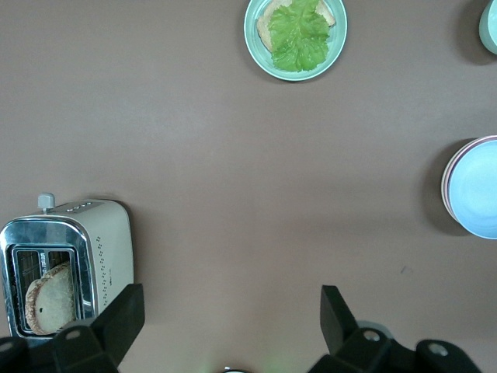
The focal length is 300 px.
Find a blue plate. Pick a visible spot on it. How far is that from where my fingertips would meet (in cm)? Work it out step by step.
Where the fingertips would meet: at (232, 303), depth ≈ 16.4 cm
Blue plate: at (474, 178), depth ≈ 60.6 cm
Ahead = object depth - fingertip depth = 60.6 - 16.4 = 44.2 cm
Right of the fingertips ≈ 46.4 cm
Down from the fingertips ≈ -8.6 cm
Total distance = √(ahead² + right² + down²) = √(44.2² + 46.4² + (-8.6)²) = 64.7 cm
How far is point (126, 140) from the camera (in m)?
0.63
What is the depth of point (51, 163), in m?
0.64
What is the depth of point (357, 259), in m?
0.66
